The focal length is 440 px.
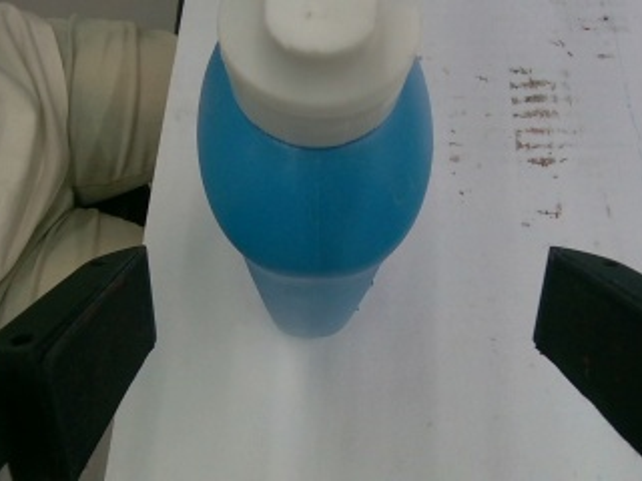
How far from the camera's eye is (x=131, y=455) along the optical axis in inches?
8.47

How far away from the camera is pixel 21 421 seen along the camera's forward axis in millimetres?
60

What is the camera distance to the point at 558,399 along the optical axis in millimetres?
232

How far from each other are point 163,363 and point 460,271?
0.172 meters

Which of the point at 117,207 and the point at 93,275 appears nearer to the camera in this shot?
the point at 93,275

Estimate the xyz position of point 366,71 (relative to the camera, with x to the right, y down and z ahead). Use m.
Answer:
(0.006, -0.024, 0.061)

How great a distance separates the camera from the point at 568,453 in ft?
0.737

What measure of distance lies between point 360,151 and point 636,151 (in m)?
0.279

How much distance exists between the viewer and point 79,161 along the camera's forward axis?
0.405 meters

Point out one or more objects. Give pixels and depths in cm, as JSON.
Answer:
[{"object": "blue plastic bottle", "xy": [315, 191], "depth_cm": 8.1}]

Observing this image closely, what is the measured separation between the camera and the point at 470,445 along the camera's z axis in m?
0.224

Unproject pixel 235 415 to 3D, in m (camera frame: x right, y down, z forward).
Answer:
(-0.044, 0.091, 0.223)

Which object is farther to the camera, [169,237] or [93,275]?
[169,237]

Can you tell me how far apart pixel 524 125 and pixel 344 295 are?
0.714 ft

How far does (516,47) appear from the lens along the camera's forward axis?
298 millimetres

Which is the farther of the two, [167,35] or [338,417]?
[167,35]

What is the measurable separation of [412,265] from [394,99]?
7.36 inches

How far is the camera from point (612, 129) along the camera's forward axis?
0.927 feet
